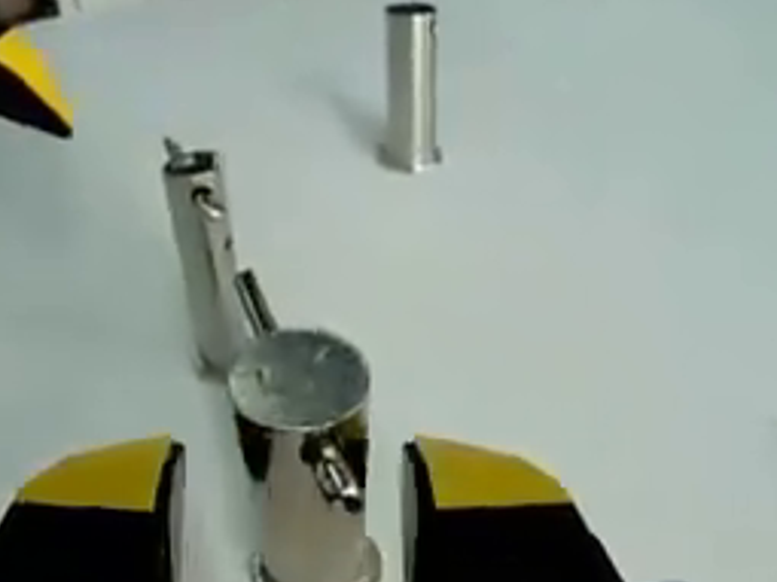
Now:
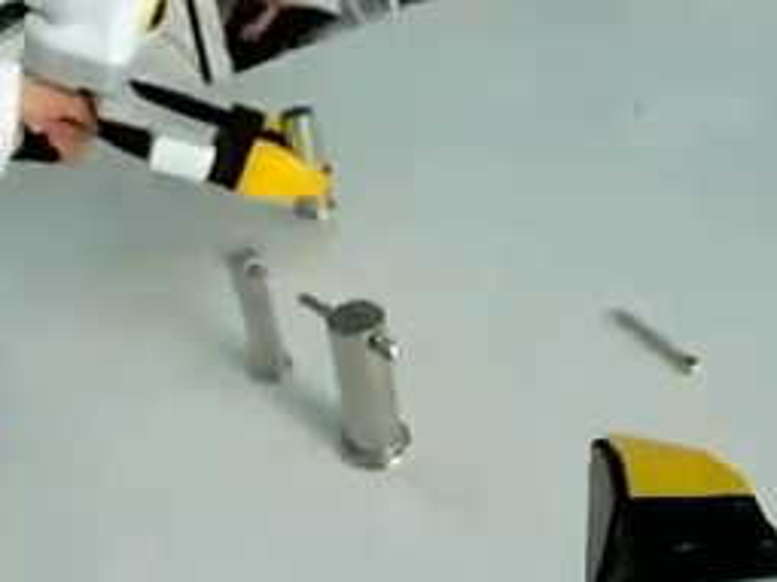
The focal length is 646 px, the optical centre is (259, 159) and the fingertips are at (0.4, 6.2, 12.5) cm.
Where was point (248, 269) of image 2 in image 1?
[193, 192]
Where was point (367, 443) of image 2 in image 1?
[292, 580]
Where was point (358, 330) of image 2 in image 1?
[291, 421]
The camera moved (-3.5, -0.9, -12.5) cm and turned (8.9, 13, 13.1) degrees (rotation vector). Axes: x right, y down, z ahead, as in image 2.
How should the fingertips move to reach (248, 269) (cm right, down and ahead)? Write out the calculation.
In image 1: (193, 192)
Lens distortion: small
Without the rotation = (193, 192) rotated by (-8.9, -13, -13.1) degrees = (59, 331)
Parallax in x = 59 - 248 = -189 px
Pixels from centre = 59 - 259 = -200 px
Depth = (focal length × move right - pixels from centre × move ahead) / parallax = (646 × (-3.5) - (-200) × (-12.5)) / (-189) = (-2261 - 2500) / (-189) = -4761 / (-189) = 25.2 cm
Right of the camera = (x - centre x) × depth / focal length = (248 - 259) × 25.2 / 646 = -0.4 cm
Down from the camera = (y - centre y) × depth / focal length = (269 - 159) × 25.2 / 646 = 4.3 cm
From the fingertips = (right, down, depth) - fingertips = (-0.4, 4.3, 25.2) - (0.4, 6.2, 12.5) = (-0.8, -1.9, 12.7) cm
Between the fingers? no
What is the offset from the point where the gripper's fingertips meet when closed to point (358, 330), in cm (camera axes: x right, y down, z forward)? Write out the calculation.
In image 1: (291, 421)
Lens distortion: large, but it mostly cancels out here
Without the rotation = (291, 421) rotated by (-8.9, -13, -13.1) degrees = (217, 549)
Parallax in y = 549 - 330 = 219 px
Pixels from centre = 549 - 159 = 390 px
Depth = (focal length × move down - pixels from centre × move ahead) / parallax = (646 × (-0.9) - 390 × (-12.5)) / 219 = (-581.4 - (-4875)) / 219 = 4293.6 / 219 = 19.6 cm
Right of the camera ≈ 3.1 cm
Down from the camera ≈ 5.4 cm
From the fingertips = (right, down, depth) - fingertips = (3.1, 5.4, 19.6) - (0.4, 6.2, 12.5) = (2.7, -0.8, 7.1) cm
Between the fingers? no
